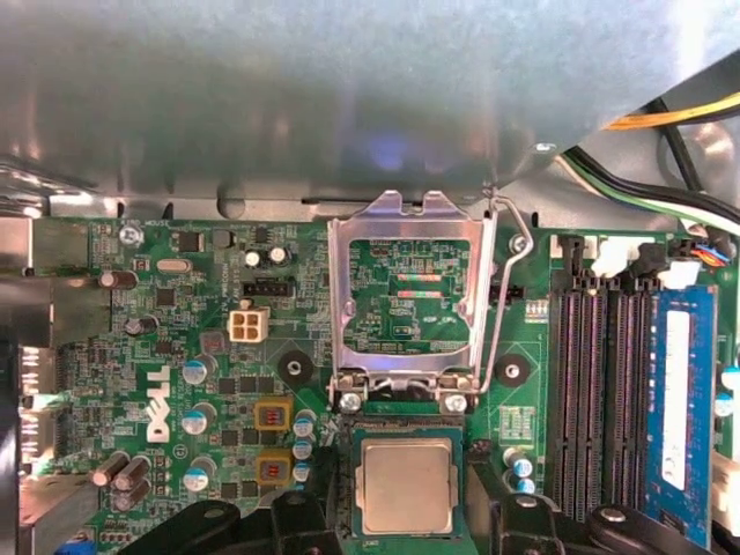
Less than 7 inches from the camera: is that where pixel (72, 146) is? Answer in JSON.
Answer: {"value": true}
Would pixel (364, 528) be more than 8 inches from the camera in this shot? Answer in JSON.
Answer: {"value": false}
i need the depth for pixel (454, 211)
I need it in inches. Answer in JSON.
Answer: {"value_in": 5.0}
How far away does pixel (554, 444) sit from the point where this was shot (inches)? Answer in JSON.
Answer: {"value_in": 6.2}
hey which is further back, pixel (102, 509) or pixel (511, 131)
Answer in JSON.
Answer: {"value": "pixel (102, 509)"}
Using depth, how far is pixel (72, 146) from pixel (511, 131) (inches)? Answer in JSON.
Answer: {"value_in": 3.5}
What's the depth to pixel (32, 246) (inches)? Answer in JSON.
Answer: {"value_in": 5.0}
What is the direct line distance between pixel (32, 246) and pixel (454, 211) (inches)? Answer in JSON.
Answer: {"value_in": 4.7}
